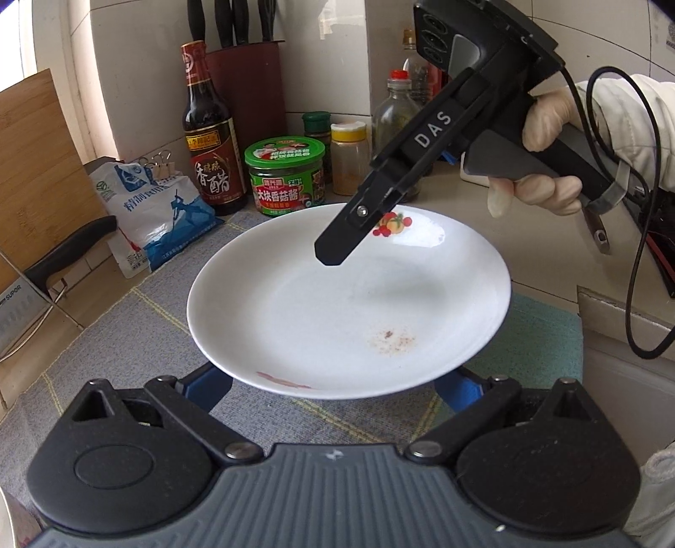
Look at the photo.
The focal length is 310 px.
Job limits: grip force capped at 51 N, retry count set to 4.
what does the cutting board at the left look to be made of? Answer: wood or bamboo
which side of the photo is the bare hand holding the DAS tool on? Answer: It's on the right, but the hand is wearing a whitish glove rather than being bare.
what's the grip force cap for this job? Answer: 51 N
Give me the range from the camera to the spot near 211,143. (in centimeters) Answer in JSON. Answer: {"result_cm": 34.4}
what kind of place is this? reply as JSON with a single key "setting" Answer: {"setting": "kitchen countertop"}
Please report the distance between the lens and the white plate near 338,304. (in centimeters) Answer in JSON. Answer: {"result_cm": 18.2}
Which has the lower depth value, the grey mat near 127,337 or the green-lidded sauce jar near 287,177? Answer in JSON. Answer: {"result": "grey mat"}
